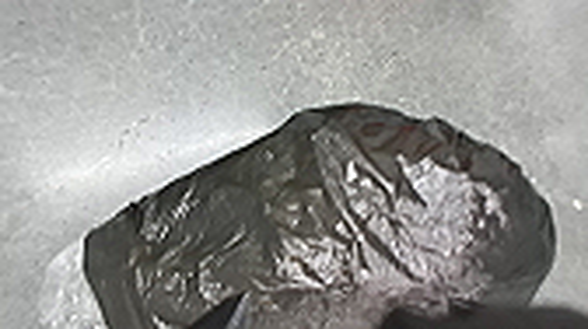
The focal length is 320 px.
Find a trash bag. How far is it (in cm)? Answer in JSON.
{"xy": [365, 215], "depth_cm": 18.5}
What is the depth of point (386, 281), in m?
0.175
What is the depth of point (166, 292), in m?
0.173
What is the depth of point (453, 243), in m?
0.186
